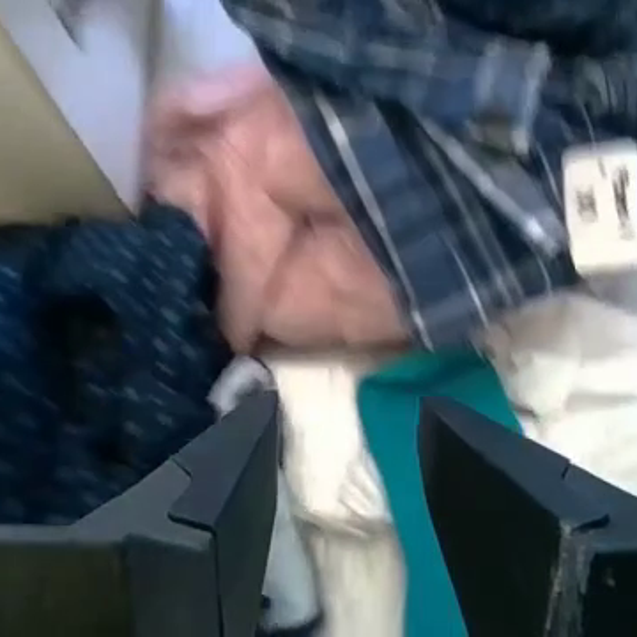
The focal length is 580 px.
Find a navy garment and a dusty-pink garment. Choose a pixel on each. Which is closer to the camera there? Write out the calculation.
Navy garment: at (62, 353), depth ≈ 24.3 cm
Dusty-pink garment: at (232, 165), depth ≈ 31.8 cm
Compare the depths: 24.3 < 31.8
Closer to the camera: navy garment
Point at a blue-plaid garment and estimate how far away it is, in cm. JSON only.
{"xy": [445, 108], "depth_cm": 24.2}
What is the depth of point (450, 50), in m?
0.24
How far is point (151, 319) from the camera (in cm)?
25.7
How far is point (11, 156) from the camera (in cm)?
31.3
